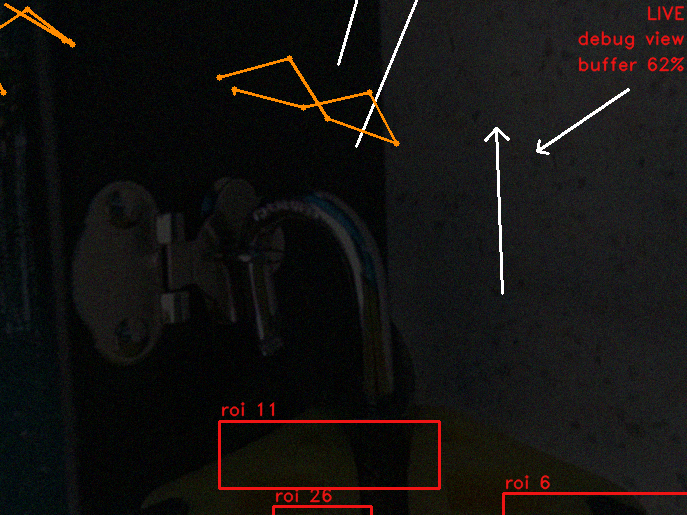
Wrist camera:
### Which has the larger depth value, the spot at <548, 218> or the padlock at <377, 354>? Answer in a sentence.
The farther one is the spot at <548, 218>.

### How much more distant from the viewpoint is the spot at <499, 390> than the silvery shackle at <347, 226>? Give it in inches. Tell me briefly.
by 2 in

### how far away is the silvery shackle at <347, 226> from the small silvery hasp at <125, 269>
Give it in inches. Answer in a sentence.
My estimate is 1 in.

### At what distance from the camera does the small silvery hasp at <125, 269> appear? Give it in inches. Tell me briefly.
Approximately 3 in.

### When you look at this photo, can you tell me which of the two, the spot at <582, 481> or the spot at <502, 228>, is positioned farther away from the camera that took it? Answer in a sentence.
The spot at <502, 228> is deeper.

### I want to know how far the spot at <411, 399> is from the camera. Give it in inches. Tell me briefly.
3 in.

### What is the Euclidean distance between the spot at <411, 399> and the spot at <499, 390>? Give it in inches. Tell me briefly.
roughly 2 in

